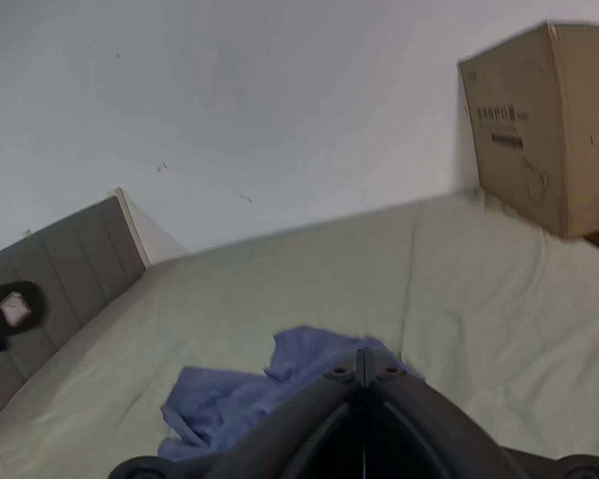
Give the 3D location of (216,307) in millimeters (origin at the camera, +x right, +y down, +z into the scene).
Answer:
(-216, 175, 799)

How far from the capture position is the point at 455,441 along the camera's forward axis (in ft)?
0.182

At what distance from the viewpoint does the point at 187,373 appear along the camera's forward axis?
21.92 inches

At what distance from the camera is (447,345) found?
0.432 meters

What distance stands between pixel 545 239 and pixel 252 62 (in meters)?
1.121

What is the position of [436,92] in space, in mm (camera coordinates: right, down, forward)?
(488, -541, 999)

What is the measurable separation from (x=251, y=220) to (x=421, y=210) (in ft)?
2.201

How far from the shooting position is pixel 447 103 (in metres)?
1.007

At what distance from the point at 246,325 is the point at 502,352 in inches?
19.90

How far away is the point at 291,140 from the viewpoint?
1.153m

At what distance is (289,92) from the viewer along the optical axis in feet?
3.575

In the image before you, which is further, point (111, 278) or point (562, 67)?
point (111, 278)

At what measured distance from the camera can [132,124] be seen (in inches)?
48.22

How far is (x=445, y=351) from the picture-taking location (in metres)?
0.423

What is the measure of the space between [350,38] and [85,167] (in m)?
1.343

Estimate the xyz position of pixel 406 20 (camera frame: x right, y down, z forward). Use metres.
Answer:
(0.355, -0.793, 0.917)

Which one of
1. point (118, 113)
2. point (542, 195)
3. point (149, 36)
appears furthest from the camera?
point (118, 113)

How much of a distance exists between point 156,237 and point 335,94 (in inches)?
39.32

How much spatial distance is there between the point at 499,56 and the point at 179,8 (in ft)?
3.922

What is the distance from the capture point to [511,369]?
0.341 metres

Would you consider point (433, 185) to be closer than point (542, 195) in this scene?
No

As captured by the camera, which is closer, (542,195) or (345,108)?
(542,195)

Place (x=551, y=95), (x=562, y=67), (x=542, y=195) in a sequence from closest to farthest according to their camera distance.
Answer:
1. (x=562, y=67)
2. (x=551, y=95)
3. (x=542, y=195)
